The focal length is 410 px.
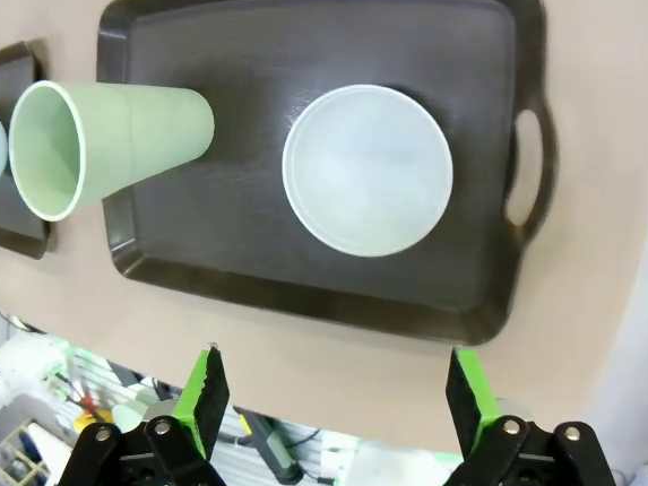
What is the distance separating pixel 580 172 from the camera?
0.270 metres

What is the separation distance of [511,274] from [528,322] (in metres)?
0.063

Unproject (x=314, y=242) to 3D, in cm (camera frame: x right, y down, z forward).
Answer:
(-0.8, -0.1, 35.0)

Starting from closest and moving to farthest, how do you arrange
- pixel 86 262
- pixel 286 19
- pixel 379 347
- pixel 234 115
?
pixel 286 19, pixel 234 115, pixel 379 347, pixel 86 262

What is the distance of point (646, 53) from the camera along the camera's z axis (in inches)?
8.70

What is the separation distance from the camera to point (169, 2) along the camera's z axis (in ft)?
1.015

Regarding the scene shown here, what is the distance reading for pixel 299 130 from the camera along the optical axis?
0.272 m

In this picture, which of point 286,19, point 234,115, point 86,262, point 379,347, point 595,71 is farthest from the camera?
point 86,262

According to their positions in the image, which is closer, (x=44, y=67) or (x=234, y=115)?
(x=234, y=115)

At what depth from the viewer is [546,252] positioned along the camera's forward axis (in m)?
0.297

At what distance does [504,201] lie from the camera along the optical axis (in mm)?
290

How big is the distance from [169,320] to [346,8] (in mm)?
367

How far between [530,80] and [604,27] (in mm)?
85

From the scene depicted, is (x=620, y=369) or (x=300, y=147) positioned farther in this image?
(x=620, y=369)

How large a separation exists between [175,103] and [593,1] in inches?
12.94

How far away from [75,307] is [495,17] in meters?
0.592

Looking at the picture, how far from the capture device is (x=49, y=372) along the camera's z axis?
74.1 centimetres

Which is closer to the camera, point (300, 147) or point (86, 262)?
point (300, 147)

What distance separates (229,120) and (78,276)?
1.031ft

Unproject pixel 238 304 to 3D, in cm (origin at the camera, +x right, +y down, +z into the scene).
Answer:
(-7.8, 5.6, 36.6)

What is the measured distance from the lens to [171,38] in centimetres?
32.9

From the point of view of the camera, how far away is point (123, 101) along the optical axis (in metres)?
0.229

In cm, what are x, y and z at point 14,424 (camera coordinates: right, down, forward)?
(-289.6, 166.5, 277.4)
